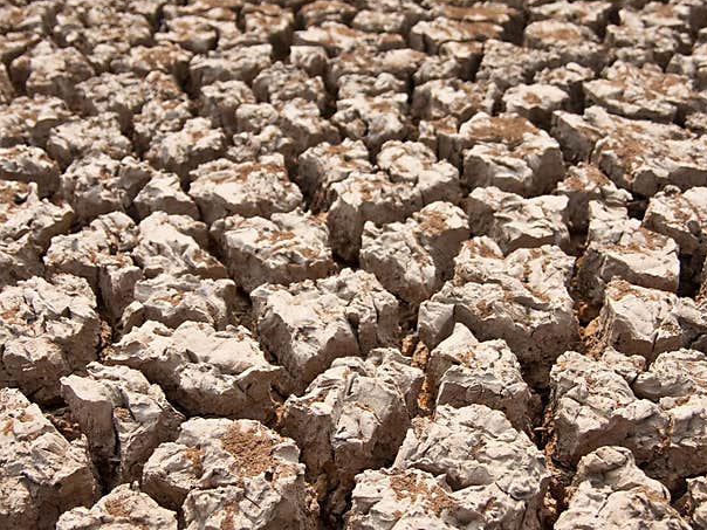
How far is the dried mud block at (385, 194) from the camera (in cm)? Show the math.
Edges: (330, 240), (457, 168)
Physical span ≈ 13.9 cm
Span in pixels = √((457 − 330)² + (240 − 168)²) = 146 px
Focal length ≈ 750 px
Depth = focal length × physical span / span in pixels = 750 × 13.9 / 146 = 71.4 cm
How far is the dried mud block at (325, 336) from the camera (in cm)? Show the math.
Edges: (263, 346), (385, 289)
Physical span ≈ 10.5 cm
Span in pixels = √((385 − 263)² + (346 − 289)²) = 135 px
Depth = focal length × physical span / span in pixels = 750 × 10.5 / 135 = 58.3 cm
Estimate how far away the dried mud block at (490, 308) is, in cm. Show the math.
Edges: (417, 312), (577, 312)
Physical span ≈ 12.4 cm
Span in pixels = 577 − 417 = 160 px
Depth = focal length × physical span / span in pixels = 750 × 12.4 / 160 = 58.1 cm
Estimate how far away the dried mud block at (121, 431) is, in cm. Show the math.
Edges: (78, 373), (136, 478)
Physical span ≈ 8.1 cm
Span in pixels = √((136 − 78)² + (478 − 373)²) = 120 px
Depth = focal length × physical span / span in pixels = 750 × 8.1 / 120 = 50.6 cm
